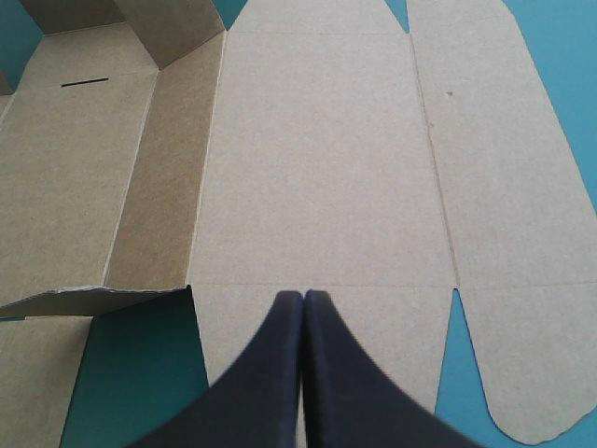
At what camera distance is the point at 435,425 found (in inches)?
2.58

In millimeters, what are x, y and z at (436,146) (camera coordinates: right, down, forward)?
(93, -38, 309)

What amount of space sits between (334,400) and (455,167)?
249mm

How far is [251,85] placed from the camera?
0.349 metres

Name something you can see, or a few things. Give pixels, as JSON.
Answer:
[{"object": "lid", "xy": [317, 159]}]

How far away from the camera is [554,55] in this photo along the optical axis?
0.347 meters

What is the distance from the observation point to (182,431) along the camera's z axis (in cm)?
6.2

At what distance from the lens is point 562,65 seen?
33.9 centimetres

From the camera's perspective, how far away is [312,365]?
0.291ft

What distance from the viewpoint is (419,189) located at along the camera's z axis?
0.288m

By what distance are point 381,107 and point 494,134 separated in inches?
3.07

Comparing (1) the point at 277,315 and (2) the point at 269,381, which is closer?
(2) the point at 269,381

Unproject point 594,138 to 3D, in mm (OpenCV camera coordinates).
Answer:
(191, -41, 299)

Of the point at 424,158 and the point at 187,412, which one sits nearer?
the point at 187,412

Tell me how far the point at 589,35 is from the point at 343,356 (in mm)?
378

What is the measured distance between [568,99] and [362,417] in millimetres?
324

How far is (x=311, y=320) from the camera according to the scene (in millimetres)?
101

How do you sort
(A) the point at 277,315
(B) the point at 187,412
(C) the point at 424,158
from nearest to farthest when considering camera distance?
1. (B) the point at 187,412
2. (A) the point at 277,315
3. (C) the point at 424,158
